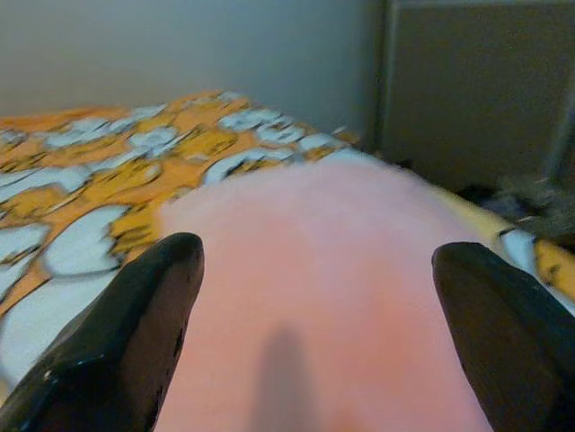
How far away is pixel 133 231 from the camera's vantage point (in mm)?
456

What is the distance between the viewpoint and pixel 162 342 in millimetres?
74

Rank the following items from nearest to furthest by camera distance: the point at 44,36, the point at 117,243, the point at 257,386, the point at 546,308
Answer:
the point at 546,308
the point at 257,386
the point at 117,243
the point at 44,36

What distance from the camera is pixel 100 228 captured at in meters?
0.47

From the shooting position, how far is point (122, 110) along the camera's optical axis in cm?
100.1

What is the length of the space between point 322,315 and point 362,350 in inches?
0.91

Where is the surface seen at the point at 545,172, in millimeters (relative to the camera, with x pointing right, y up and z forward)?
(721, 125, 1020)

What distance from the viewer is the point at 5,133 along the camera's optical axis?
0.87 m

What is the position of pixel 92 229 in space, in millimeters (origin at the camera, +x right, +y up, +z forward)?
(-253, -16, 466)

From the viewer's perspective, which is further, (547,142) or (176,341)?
(547,142)

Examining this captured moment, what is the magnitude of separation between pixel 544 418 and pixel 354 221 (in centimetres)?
15.3

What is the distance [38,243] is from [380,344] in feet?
1.54

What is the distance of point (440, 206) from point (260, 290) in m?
0.15

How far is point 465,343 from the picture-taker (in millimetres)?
87

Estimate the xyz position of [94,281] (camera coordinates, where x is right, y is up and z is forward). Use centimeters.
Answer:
(-20.3, -6.7, 37.9)

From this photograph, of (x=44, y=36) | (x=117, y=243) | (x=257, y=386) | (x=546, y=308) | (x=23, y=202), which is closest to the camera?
(x=546, y=308)

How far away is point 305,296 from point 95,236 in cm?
37.9

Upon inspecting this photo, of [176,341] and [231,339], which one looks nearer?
[176,341]

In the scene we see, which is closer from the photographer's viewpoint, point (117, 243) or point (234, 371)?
point (234, 371)

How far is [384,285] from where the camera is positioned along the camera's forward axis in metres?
0.17

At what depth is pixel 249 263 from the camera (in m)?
0.19

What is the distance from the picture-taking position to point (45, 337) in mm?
318

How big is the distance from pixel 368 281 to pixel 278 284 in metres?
0.04
